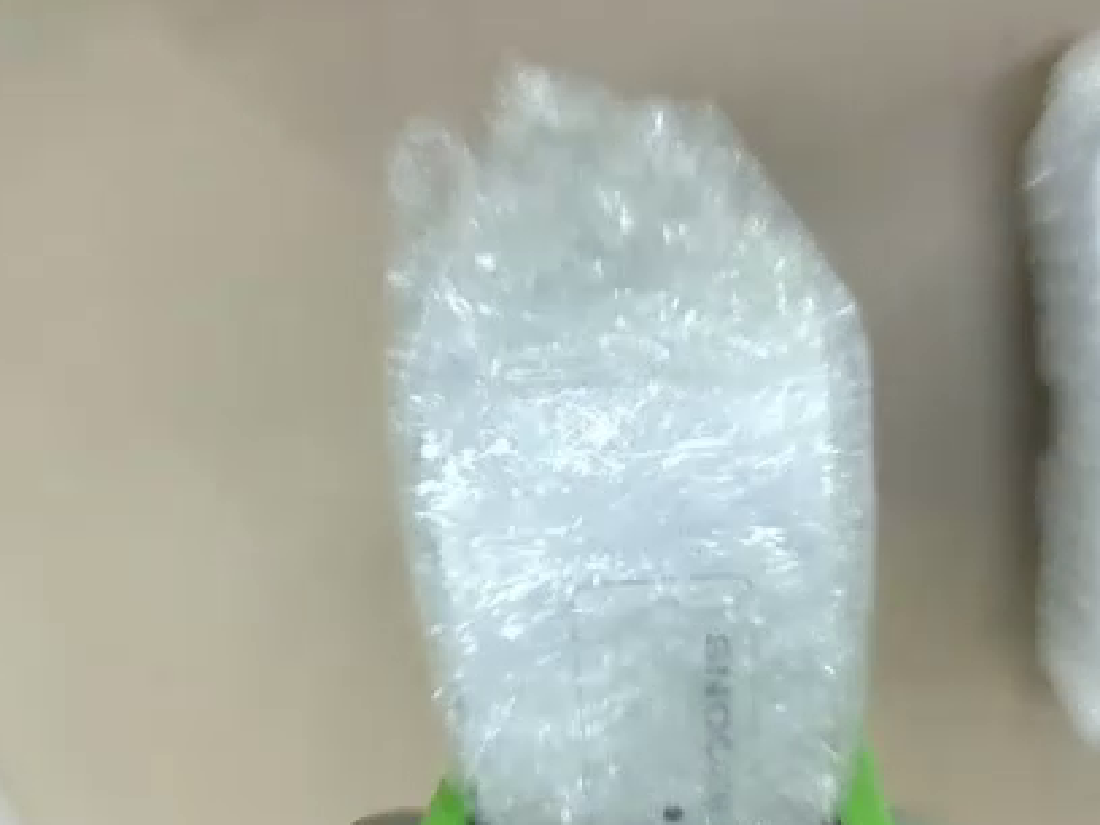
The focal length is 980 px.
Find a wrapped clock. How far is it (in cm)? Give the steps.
Location: (632, 535)
Edge pixels: (415, 582), (868, 567)
Size in pixels = √((868 - 415)² + (582 - 567)²) = 453 px
True size ≈ 5.2 cm
Distance from the camera = focal length × true size / size in pixels = 980 × 5.2 / 453 = 11.2 cm
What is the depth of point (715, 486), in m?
0.106
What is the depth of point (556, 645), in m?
0.112
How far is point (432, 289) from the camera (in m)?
0.105
